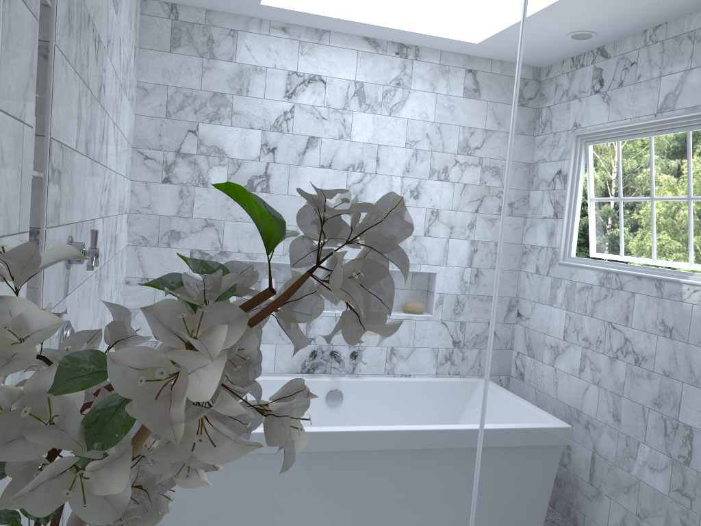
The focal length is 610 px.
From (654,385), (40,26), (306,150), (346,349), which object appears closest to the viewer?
(654,385)

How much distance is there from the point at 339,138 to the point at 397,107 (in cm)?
63

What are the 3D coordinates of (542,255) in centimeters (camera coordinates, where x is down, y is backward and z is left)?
(-7, -505, -160)

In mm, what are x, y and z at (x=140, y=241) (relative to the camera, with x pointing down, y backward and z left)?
(-188, -5280, 1825)

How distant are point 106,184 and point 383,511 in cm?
307

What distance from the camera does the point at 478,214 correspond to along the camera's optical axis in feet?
17.6

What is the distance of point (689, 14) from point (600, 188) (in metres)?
1.52

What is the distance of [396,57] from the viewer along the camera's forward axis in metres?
5.79

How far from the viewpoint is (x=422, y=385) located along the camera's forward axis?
4709 mm

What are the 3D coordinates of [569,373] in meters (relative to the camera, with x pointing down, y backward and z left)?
(0.79, -4.33, -1.56)

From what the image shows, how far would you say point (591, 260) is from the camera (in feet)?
15.4

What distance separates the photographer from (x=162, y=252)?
5261 millimetres

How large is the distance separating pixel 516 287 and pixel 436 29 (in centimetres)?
252

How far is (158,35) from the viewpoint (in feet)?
18.7

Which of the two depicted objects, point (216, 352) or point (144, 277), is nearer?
point (216, 352)

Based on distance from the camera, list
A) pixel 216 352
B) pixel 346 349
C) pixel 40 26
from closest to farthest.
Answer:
pixel 216 352 < pixel 40 26 < pixel 346 349

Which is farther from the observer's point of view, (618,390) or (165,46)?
(165,46)

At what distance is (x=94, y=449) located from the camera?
378 mm

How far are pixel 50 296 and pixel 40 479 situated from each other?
3788mm

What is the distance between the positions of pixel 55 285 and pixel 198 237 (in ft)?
5.37

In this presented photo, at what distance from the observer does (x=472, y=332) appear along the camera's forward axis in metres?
4.95

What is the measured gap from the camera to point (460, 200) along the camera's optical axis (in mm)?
5411

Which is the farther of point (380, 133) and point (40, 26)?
point (380, 133)
